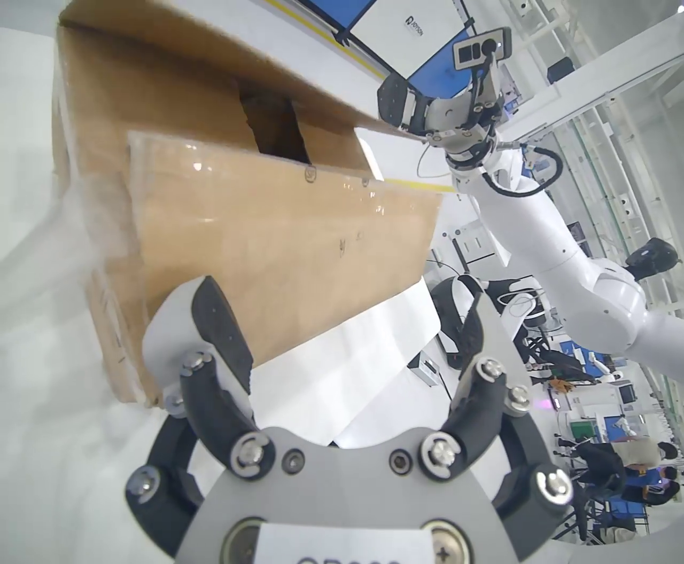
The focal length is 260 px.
Between the spot at pixel x=611, y=177 and the spot at pixel x=400, y=18, the greater distance from the camera belongs to the spot at pixel x=611, y=177.
Measured from the camera, the spot at pixel x=211, y=9 sits behind the spot at pixel x=153, y=478 by 125 cm.
The z-distance from the camera to the spot at pixel x=570, y=413 is 460 cm.
In this image, the depth of the spot at pixel x=443, y=115 is roughly 30 cm.
